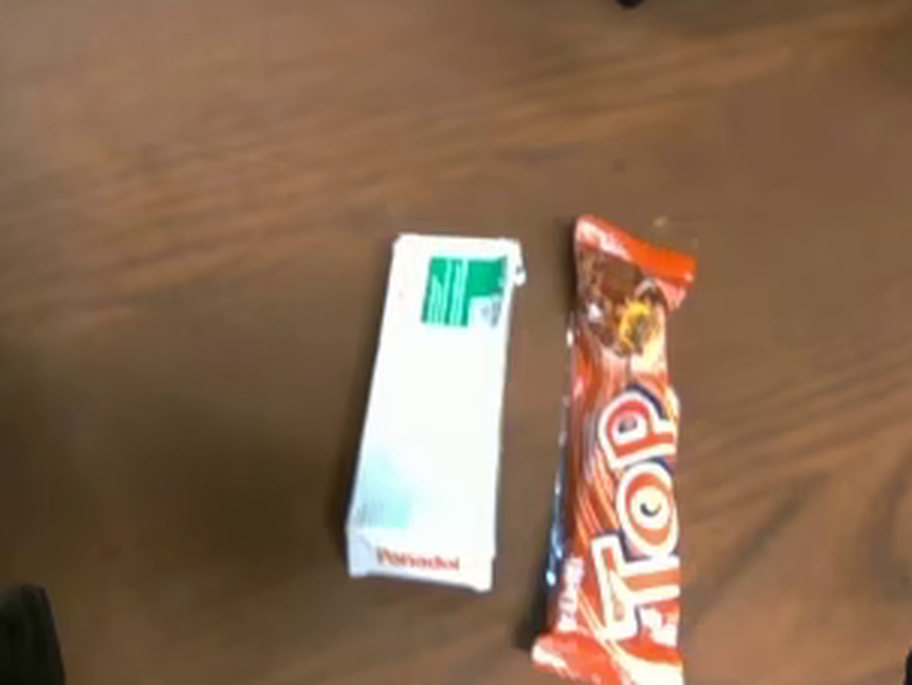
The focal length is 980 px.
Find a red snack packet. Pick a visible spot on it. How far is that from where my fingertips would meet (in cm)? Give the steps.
Where the fingertips would meet: pixel (477, 647), depth ≈ 9.5 cm
Red snack packet: pixel (611, 647), depth ≈ 33.2 cm
Ahead = object depth − fingertip depth = 33.2 − 9.5 = 23.7 cm
Right of the fingertips ≈ 4.3 cm
Down from the fingertips ≈ 8.4 cm
Total distance = √(ahead² + right² + down²) = √(23.7² + 4.3² + 8.4²) = 25.5 cm
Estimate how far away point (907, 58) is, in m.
0.498
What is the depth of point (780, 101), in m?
0.478
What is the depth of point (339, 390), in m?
0.385
